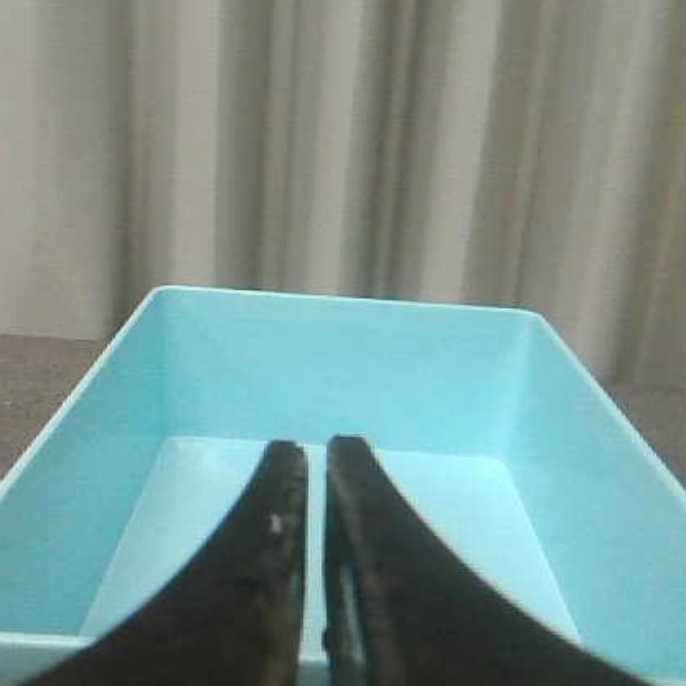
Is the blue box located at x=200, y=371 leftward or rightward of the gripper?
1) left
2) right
1
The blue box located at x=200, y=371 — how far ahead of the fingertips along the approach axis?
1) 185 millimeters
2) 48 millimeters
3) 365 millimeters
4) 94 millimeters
3
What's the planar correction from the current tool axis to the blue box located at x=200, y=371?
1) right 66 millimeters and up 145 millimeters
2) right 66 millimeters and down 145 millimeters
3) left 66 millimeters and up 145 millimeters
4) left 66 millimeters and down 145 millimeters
4
